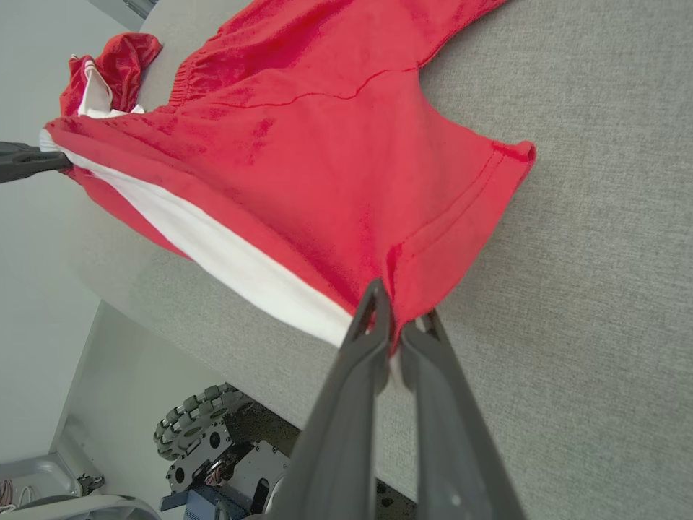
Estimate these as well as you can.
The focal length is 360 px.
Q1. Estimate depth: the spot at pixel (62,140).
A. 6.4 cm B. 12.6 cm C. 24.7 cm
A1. C

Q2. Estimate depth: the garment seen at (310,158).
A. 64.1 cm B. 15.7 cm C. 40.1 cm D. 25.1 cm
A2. D

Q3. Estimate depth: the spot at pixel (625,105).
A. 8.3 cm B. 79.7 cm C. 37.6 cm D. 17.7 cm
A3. D

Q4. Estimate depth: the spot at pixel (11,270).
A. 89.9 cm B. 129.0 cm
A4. A

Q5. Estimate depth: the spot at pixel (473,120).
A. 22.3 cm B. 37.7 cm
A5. A

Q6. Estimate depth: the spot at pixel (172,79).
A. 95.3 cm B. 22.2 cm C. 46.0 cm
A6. C

